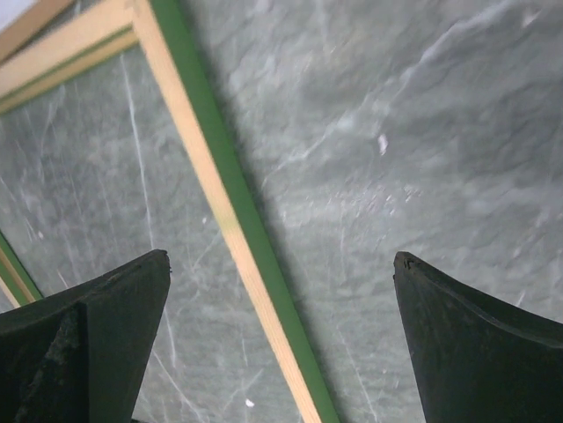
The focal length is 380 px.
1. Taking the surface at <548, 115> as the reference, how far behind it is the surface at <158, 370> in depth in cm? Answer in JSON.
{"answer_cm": 23.6}
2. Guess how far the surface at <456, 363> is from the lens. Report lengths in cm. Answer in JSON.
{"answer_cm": 9.0}
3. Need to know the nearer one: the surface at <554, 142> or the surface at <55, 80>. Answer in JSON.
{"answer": "surface at <554, 142>"}
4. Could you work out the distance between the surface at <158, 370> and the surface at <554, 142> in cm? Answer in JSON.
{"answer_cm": 37.5}
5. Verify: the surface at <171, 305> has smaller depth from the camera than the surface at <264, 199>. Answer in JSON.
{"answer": false}
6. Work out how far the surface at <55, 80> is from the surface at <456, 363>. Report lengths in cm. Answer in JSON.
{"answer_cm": 27.3}
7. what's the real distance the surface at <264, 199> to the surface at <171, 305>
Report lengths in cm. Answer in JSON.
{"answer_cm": 14.9}
